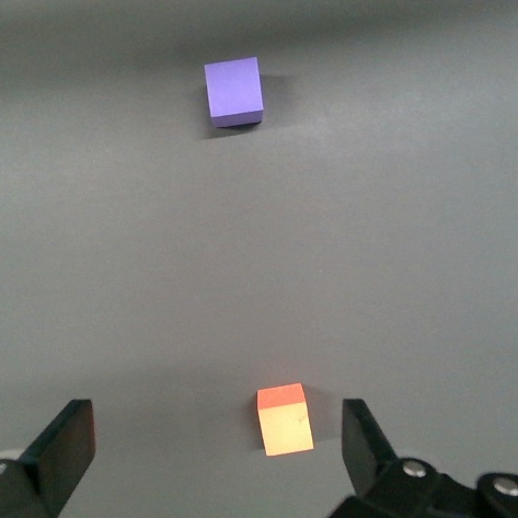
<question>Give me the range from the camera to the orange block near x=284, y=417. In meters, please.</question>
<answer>Approx. 0.529 m</answer>
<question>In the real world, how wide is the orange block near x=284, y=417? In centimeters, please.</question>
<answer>Approx. 6.2 cm</answer>
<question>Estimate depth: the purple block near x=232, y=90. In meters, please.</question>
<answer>Approx. 0.482 m</answer>
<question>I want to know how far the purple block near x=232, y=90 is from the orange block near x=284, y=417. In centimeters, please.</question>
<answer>Approx. 39.9 cm</answer>
